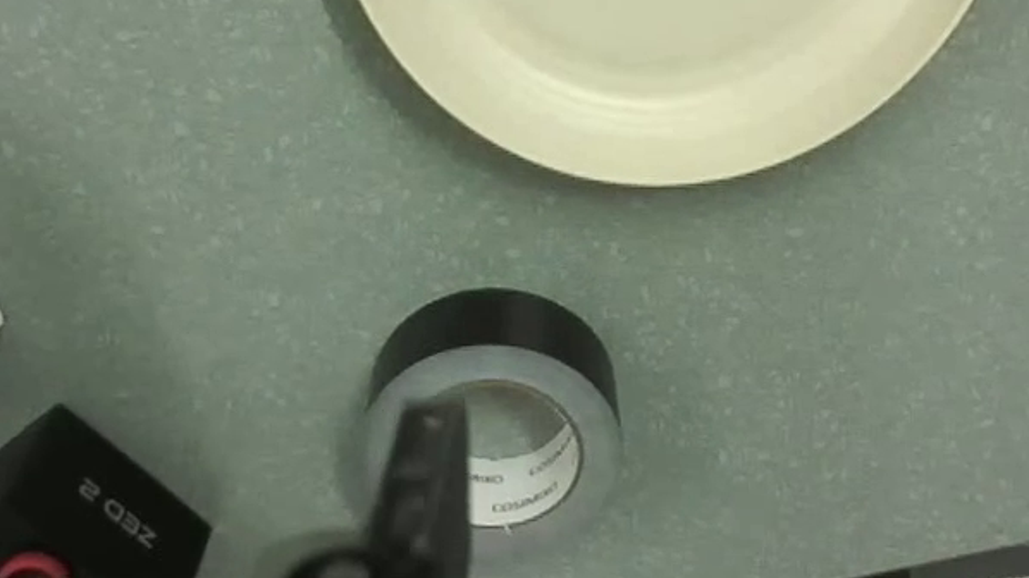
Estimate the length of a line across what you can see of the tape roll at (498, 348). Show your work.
Actual size ~ 12.4 cm
Edge pixels: (474, 553), (515, 292)
Apparent size = sqrt((515 - 474)**2 + (553 - 292)**2) = 264 px
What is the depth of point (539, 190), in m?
0.553
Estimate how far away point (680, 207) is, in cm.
55.7
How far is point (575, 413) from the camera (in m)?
0.546
